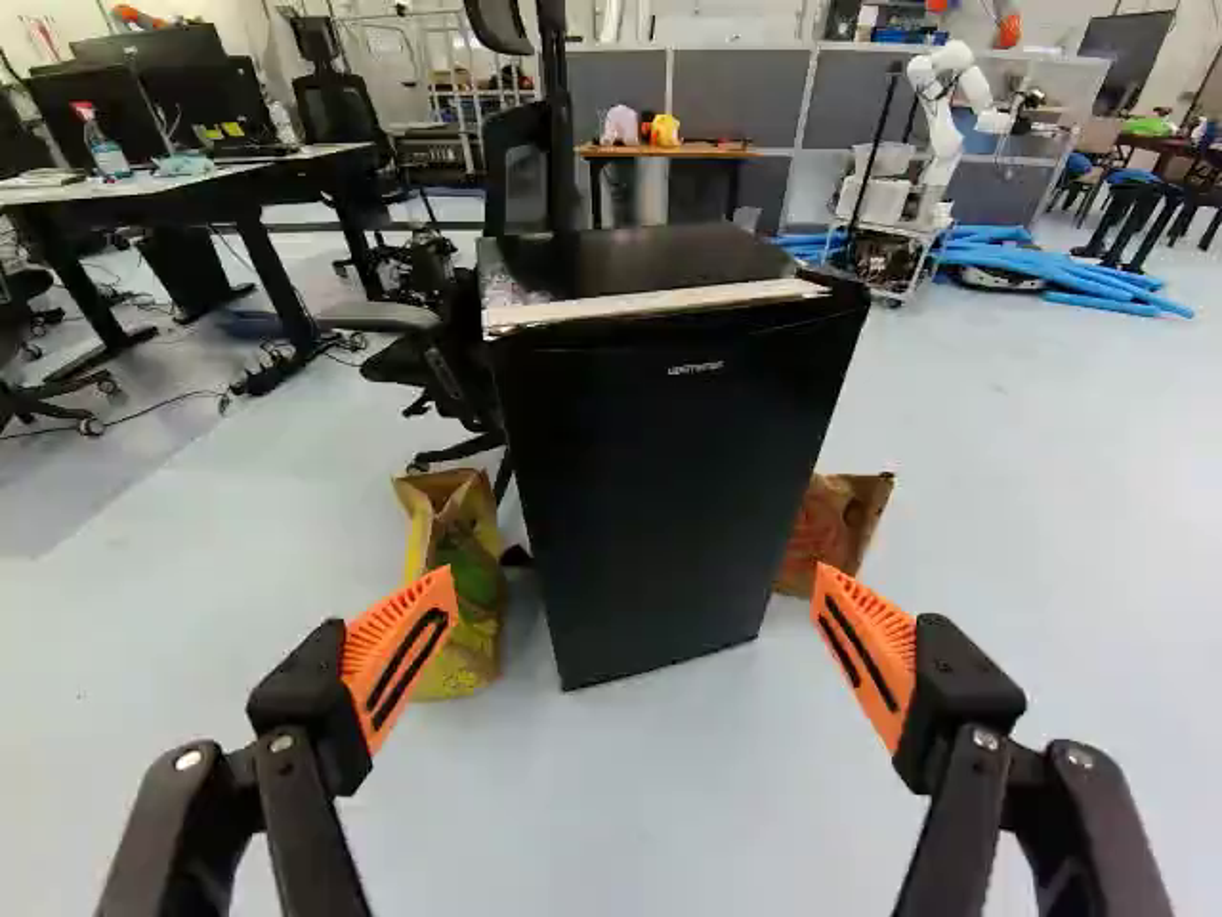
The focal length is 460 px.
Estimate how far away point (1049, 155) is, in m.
2.743
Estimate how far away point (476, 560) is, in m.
1.089
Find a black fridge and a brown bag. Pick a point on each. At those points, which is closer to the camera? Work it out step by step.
Black fridge: at (663, 428), depth ≈ 59.1 cm
Brown bag: at (842, 505), depth ≈ 107.9 cm
Depths: 59.1 < 107.9
Closer: black fridge
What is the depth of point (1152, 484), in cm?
148.3
